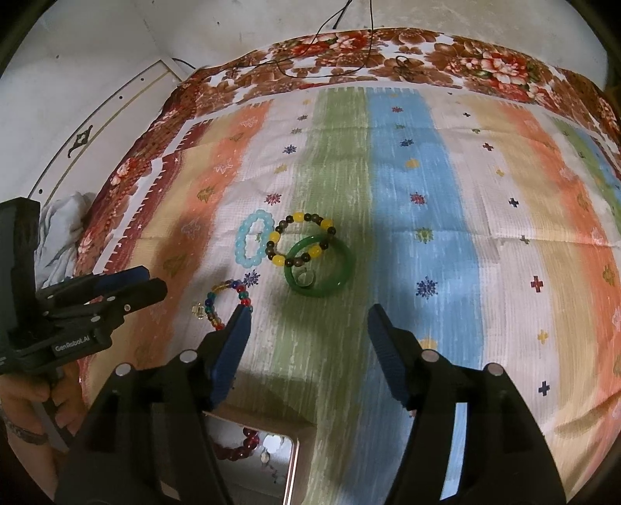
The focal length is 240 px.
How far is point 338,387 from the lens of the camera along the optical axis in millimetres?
189

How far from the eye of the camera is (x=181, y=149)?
1.659ft

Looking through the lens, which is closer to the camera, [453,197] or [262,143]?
[453,197]

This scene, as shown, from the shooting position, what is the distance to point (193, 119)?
58.5cm

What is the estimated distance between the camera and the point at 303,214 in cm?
29.4

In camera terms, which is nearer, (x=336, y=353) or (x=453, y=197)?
(x=336, y=353)

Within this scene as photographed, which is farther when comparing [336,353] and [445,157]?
[445,157]

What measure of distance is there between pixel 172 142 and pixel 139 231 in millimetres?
321

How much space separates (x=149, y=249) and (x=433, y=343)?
0.43m

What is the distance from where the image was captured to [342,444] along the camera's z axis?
0.16m

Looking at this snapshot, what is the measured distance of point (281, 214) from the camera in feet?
1.00

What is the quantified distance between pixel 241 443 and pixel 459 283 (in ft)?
0.89

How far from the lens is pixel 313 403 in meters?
0.19

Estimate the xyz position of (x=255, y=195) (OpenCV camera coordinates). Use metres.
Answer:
(-0.080, -0.080, 0.334)

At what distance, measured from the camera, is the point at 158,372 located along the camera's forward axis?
0.212ft

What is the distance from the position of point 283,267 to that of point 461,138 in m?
0.35

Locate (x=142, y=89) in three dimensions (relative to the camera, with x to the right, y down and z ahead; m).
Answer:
(-0.729, -0.700, 0.655)
